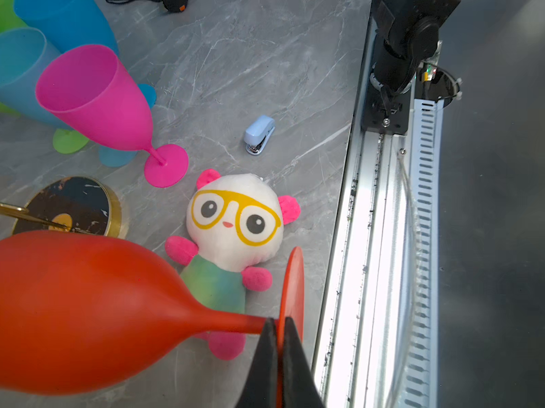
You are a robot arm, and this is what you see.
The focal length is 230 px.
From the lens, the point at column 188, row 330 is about 99 mm away.
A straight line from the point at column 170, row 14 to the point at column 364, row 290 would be 641 mm long.
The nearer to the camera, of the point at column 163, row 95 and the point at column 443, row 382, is the point at column 443, row 382.
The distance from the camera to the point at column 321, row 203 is 335 mm.
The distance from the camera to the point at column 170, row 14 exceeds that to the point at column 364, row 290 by 210 mm.
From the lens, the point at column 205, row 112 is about 411 mm away.
